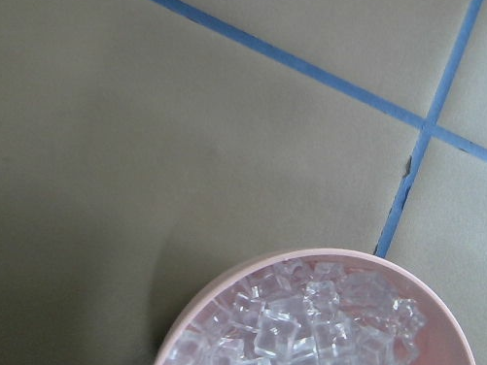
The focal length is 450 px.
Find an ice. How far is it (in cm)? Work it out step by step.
Position in the image: (277, 329)
Edges: (259, 331), (294, 342)
Apparent span = sqrt((294 - 259)^2 + (342 - 331)^2) = 37 px
Real span ≈ 2.2 cm
Depth = focal length * real span / apparent span = 450 * 2.2 / 37 = 26.8 cm
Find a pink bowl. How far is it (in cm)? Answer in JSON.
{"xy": [441, 342], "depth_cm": 27.9}
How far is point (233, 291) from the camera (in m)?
0.295
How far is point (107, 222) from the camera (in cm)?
32.9
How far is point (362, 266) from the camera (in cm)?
29.0
